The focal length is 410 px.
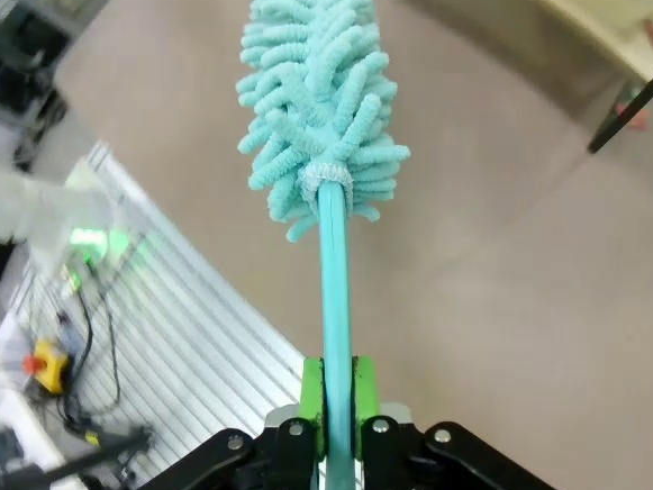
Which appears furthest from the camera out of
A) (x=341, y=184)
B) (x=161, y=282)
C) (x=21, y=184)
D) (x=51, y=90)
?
(x=51, y=90)

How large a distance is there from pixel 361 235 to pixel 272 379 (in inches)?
11.28

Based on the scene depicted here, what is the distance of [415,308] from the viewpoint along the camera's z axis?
1.399 feet

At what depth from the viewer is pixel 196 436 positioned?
1.995 ft

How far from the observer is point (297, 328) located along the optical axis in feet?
1.482

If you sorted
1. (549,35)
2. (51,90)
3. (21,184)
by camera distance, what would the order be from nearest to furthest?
(549,35) < (21,184) < (51,90)

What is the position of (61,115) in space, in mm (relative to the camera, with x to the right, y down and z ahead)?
(-1417, -715, 1776)

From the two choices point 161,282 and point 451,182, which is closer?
point 451,182

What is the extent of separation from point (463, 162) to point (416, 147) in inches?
2.20

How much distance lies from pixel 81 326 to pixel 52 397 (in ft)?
0.600

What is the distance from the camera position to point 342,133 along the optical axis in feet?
0.473

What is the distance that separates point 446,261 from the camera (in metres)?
0.424

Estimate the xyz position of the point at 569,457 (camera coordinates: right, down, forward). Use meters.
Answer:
(0.285, 0.243, 0.365)

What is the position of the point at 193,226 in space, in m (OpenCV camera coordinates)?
(-0.168, -0.024, 0.496)

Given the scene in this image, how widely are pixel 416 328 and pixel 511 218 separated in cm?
16.0

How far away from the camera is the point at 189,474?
0.276 feet

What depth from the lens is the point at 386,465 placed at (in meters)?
0.087

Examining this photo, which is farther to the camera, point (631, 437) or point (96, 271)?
point (96, 271)

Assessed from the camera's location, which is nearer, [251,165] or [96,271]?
[251,165]

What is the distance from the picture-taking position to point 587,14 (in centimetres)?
25.6

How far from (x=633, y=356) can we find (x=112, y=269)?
815mm

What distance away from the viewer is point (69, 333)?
67.7 centimetres

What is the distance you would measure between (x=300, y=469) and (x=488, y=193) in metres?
0.397
